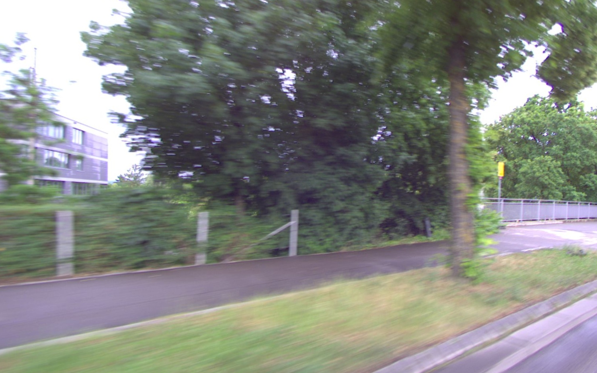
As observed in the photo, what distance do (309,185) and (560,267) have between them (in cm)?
569

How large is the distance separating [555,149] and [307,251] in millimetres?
29812

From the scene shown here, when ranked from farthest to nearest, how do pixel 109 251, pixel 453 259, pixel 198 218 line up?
1. pixel 198 218
2. pixel 109 251
3. pixel 453 259

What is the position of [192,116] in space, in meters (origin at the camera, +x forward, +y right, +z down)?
(9.20, -2.42, -1.54)

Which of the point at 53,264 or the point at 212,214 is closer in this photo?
the point at 53,264

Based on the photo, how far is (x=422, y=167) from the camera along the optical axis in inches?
574

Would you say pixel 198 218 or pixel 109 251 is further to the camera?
pixel 198 218

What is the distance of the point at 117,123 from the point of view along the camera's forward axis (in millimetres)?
10090

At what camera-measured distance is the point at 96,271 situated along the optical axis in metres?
7.29

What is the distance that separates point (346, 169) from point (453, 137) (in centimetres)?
490

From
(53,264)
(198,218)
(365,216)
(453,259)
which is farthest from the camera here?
(365,216)

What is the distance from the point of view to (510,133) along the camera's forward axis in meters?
36.9

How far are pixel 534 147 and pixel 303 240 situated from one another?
3102cm

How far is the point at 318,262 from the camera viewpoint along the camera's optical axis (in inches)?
322

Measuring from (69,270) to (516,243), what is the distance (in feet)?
39.2

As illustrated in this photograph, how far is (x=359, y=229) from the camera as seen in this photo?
11009 mm

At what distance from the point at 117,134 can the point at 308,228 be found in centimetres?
538

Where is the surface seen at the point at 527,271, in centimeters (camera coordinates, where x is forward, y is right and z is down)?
(755, 448, 159)

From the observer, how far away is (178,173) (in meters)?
11.2

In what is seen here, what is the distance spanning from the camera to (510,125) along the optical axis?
34647 mm

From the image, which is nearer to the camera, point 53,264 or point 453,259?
point 453,259

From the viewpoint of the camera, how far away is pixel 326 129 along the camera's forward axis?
32.3 ft

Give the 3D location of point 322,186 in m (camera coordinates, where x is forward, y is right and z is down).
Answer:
(9.99, 0.61, -0.01)
